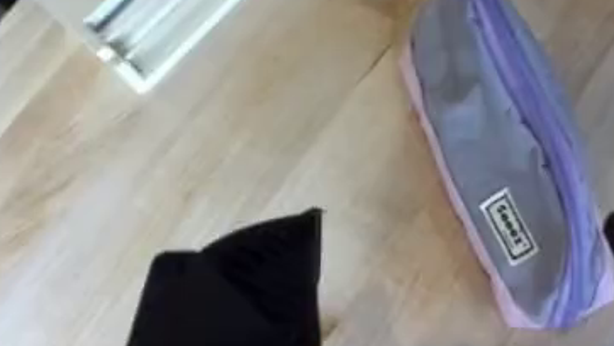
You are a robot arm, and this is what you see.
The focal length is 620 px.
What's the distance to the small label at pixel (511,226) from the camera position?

Its depth is about 35.5 cm.

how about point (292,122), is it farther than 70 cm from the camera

No

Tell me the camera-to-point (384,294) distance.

Somewhere near 39.5 cm.

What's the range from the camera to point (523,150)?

Maybe 35.2 cm.

